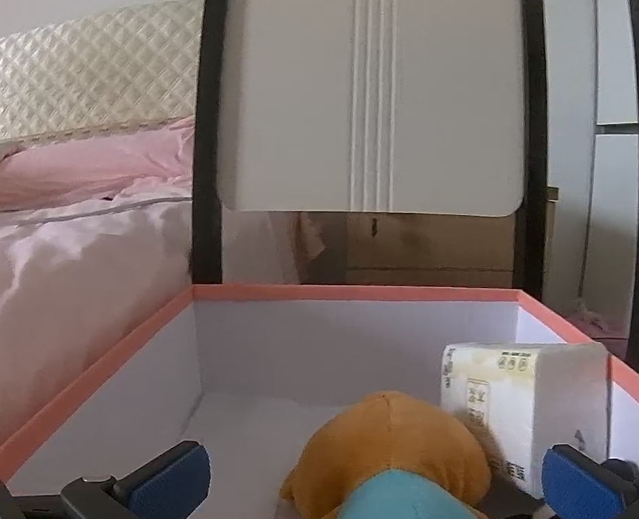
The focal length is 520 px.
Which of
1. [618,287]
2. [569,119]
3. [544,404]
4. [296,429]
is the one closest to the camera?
[544,404]

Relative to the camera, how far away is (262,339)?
0.465m

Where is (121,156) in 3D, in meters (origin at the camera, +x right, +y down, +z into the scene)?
(-0.387, -0.208, 0.944)

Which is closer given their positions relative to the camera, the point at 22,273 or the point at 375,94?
the point at 22,273

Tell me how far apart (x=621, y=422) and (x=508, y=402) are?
7.0 centimetres

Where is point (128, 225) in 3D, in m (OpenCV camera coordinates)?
(-0.189, -0.038, 0.488)

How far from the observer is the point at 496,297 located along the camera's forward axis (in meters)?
0.444

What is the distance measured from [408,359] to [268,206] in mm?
195

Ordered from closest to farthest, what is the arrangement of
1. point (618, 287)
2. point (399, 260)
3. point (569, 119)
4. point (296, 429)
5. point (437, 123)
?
1. point (296, 429)
2. point (437, 123)
3. point (399, 260)
4. point (618, 287)
5. point (569, 119)

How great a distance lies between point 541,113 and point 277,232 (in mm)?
553

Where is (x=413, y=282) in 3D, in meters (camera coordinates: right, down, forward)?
(0.175, 0.042, 0.953)

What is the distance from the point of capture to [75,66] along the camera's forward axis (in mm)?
1248

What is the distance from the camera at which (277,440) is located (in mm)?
400

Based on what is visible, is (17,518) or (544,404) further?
(544,404)

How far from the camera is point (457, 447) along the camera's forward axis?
0.273m

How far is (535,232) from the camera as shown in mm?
467

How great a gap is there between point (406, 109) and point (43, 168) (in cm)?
78.7

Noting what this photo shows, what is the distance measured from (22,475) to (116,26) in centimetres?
135.0

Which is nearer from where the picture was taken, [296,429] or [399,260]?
[296,429]

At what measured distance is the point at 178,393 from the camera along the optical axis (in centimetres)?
40.7

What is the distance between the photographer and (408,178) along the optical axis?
1.579 feet

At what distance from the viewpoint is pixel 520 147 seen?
1.531ft

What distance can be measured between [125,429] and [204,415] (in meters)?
0.144
